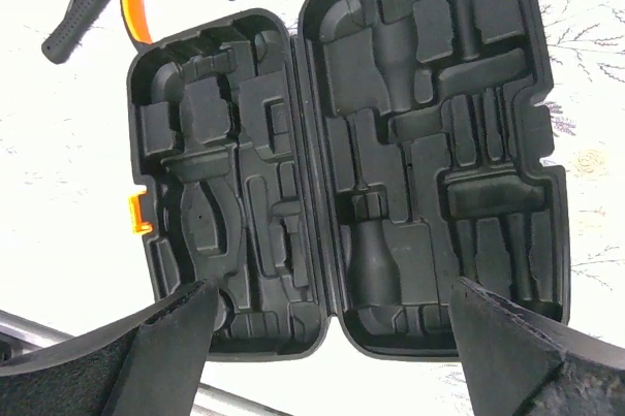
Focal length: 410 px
Q: Please check if the fingers are aligned to the black tool case at <338, 168> within 1 inch.
A: no
Q: After going 3 inches forward, am I still short of the black tool case at <338, 168>?
A: yes
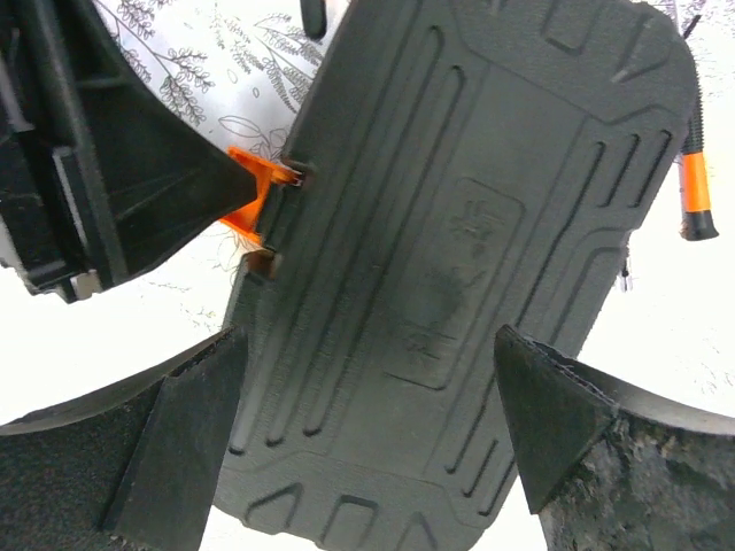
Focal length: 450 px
Q: Please check if the fingers are aligned to the orange latch at <261, 172> within 0.98 inches.
A: no
Q: After going 3 inches forward, am I still short of the black tool case at <486, 146>?
A: no
